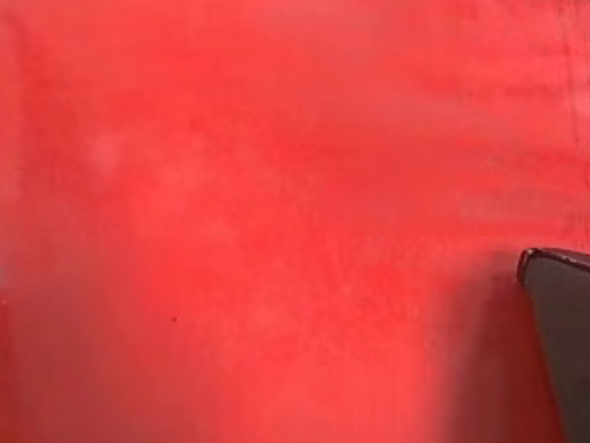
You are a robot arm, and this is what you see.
How far into the scene is the surface at (580,283), counting from the camera, in millimeters? Return JSON.
=> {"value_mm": 94}
How far do you reckon the surface at (310,244) is from the surface at (139,299), in millimeters? Return JSON.
=> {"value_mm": 24}
Work out how far the surface at (245,5) is from the surface at (580,283). I need it in millimeters. Return JSON.
=> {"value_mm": 68}
What depth does the camera see the surface at (521,25) at, in millimeters? Return JSON.
=> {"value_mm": 130}
camera to the surface at (310,244) distance pls
I need it in millimeters. Return JSON.
=> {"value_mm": 111}
